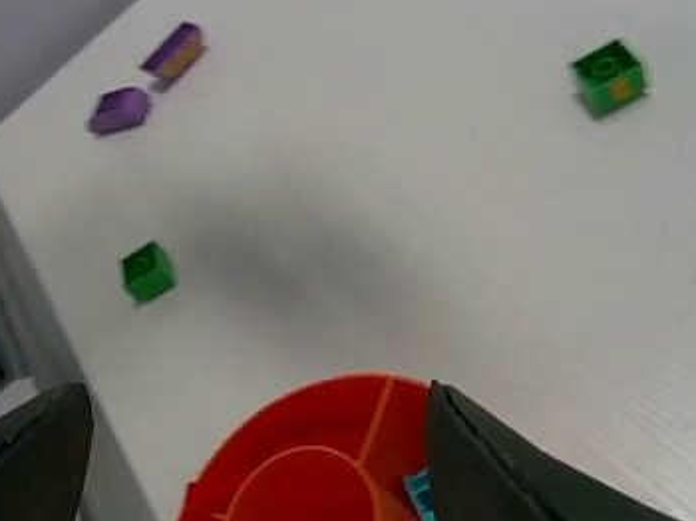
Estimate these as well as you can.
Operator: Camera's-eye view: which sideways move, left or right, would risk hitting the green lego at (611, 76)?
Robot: right
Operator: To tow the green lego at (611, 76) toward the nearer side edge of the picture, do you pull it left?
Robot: no
